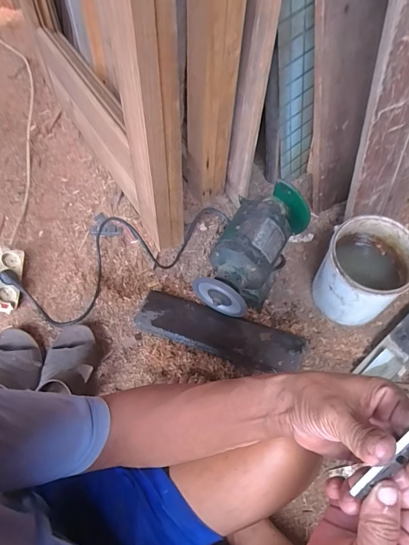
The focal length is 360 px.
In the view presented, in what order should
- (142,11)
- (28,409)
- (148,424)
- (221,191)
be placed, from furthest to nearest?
(221,191) > (142,11) > (148,424) > (28,409)

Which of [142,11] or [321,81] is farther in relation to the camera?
[321,81]

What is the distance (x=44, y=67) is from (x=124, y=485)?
4.162ft

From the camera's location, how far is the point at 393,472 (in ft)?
0.734

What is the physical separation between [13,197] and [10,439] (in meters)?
0.966

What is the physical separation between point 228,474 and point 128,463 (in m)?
0.122

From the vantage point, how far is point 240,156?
3.016 ft

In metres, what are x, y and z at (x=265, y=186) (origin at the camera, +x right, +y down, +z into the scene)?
(0.182, -0.235, 1.054)

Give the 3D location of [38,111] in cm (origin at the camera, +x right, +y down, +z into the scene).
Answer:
(-50.6, -48.1, 125.1)

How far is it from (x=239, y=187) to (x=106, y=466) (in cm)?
71.4

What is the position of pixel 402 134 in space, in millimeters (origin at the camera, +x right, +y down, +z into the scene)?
(410, -275, 743)

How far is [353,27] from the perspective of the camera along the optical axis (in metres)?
0.743

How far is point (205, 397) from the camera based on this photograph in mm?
350

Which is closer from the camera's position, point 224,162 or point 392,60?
point 392,60

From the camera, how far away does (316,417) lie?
0.852ft

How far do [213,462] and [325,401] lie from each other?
15.6 cm

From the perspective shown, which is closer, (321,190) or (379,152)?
(379,152)

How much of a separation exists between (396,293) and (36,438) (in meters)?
0.619

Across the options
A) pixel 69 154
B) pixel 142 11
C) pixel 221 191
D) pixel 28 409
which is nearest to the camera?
pixel 28 409

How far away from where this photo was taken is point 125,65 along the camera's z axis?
665 mm

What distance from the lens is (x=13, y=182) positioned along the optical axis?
1124 mm

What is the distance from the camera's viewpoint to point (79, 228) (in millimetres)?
1012

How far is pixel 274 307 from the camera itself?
824mm
